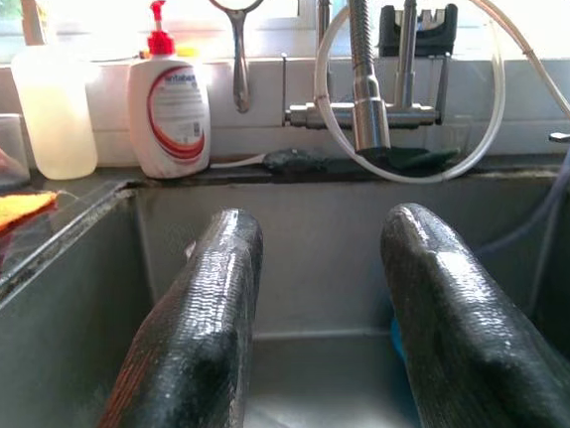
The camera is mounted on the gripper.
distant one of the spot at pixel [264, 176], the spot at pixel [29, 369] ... the spot at pixel [264, 176]
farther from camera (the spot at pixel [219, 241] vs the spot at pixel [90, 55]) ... the spot at pixel [90, 55]
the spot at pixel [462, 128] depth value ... 47.5 cm
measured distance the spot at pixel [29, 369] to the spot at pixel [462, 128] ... 48.8 cm
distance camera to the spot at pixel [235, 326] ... 6.3 cm
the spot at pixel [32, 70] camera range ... 42.3 cm
